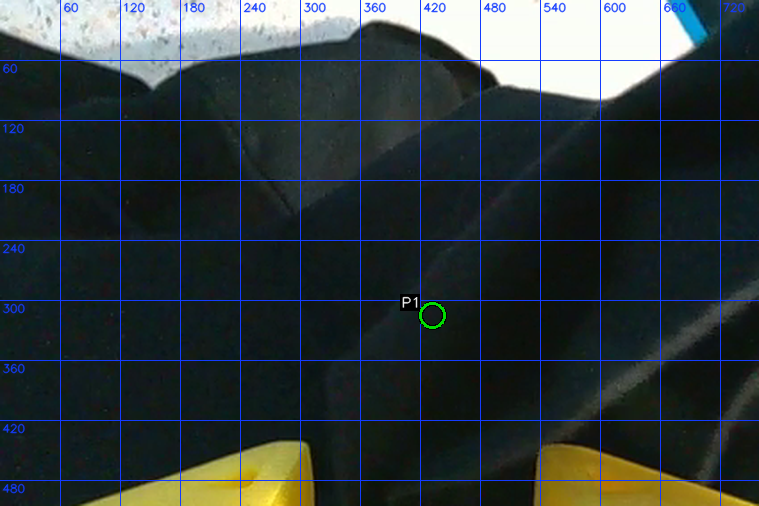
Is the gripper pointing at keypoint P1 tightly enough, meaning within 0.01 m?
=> nope
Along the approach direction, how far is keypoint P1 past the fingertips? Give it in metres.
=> 0.006
